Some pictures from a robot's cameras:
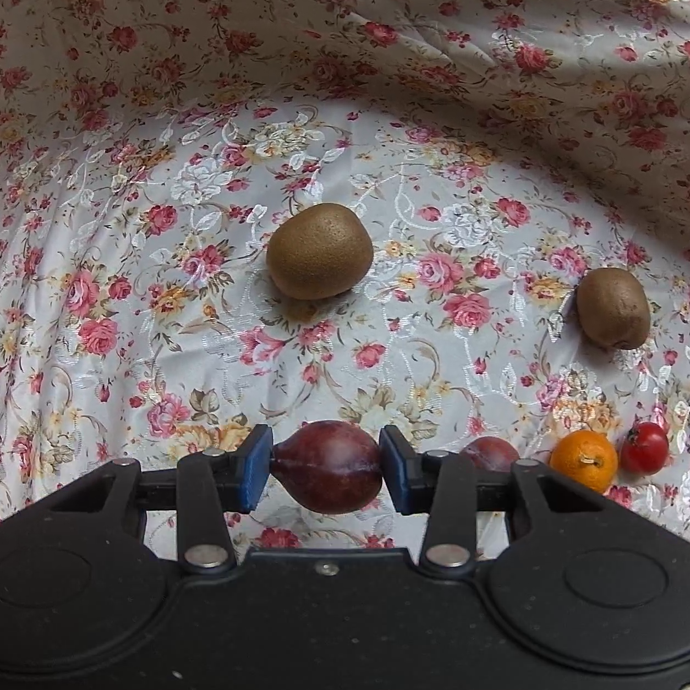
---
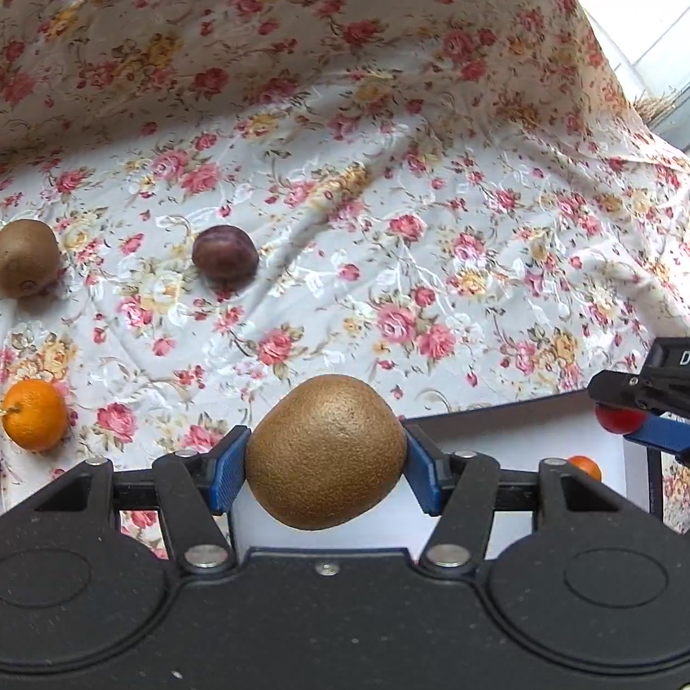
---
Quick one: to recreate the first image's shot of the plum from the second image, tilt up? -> yes
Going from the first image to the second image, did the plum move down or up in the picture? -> up
